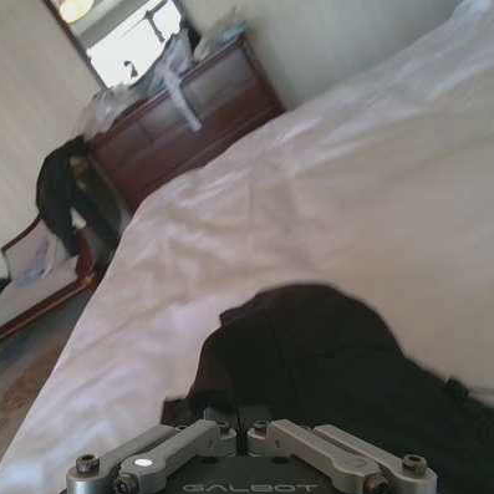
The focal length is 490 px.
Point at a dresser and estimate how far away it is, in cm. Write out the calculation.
Position in the image: (149, 146)
Edge pixels: (104, 177), (263, 72)
Apparent size = sqrt((263 - 104)**2 + (177 - 72)**2) = 191 px
Real size ~ 113.5 cm
Distance from the camera = focal length * real size / apparent size = 490 * 113.5 / 191 = 291.2 cm
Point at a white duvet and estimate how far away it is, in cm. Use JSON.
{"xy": [441, 187], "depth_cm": 55.1}
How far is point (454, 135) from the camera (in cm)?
65.3
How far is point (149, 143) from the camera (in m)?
2.921
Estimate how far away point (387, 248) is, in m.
0.525
